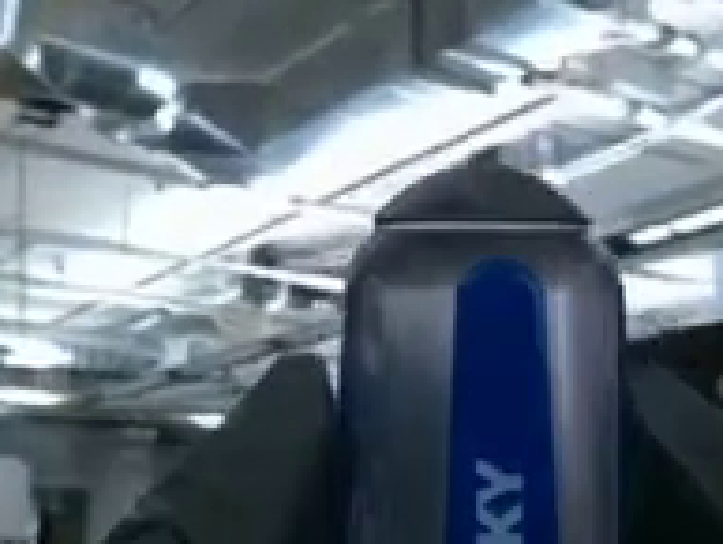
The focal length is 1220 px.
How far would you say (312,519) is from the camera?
0.266 feet

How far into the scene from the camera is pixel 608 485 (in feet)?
0.276

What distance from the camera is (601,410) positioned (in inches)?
3.33

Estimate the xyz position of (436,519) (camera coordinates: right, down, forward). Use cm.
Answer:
(0.5, 1.6, 8.2)

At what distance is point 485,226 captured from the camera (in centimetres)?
8.7

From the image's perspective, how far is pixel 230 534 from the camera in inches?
2.91

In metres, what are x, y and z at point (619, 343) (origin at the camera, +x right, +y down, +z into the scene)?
(0.019, 0.005, 0.089)

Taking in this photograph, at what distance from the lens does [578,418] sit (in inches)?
3.27

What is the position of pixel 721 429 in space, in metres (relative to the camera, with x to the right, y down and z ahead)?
(0.027, 0.012, 0.090)

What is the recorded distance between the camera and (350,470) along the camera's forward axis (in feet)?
0.287

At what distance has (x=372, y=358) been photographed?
0.282ft

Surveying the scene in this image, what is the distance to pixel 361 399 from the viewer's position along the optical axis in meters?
0.087
